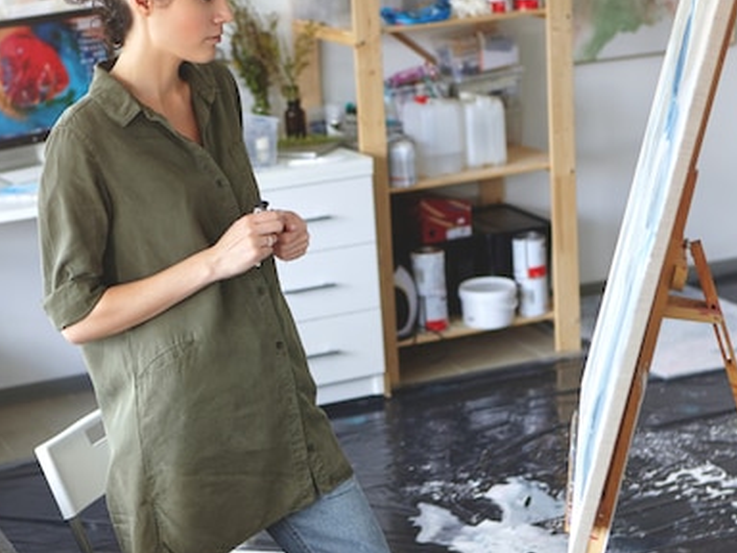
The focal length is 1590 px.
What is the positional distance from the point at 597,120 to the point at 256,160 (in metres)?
1.49

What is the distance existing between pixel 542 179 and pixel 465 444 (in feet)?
4.70

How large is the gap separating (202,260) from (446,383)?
108 inches

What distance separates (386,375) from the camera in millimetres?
4900

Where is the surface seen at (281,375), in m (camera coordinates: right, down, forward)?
(-0.13, 0.15, 2.41)

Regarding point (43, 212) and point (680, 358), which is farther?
point (680, 358)

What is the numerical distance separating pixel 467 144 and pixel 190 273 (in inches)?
111

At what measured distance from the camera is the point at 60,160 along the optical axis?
2254 millimetres

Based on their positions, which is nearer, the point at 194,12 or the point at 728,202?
the point at 194,12

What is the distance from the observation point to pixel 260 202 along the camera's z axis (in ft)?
8.06

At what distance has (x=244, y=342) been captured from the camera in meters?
2.37

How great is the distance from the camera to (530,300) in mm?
5124

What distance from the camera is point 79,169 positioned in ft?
7.37

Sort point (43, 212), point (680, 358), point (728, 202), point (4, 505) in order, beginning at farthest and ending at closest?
point (728, 202)
point (680, 358)
point (4, 505)
point (43, 212)

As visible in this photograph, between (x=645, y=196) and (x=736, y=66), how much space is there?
143 inches

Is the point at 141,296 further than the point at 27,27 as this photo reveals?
No

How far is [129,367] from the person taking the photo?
7.71 ft

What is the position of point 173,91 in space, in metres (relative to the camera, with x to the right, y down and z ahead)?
(-0.30, -0.28, 2.41)

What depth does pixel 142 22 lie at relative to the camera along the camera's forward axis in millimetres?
2331

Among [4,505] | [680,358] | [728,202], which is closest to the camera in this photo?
[4,505]

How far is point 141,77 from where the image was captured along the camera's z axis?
92.4 inches

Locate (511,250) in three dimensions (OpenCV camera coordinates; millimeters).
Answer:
(458, -84, 5125)

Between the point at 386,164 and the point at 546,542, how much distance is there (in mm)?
1426
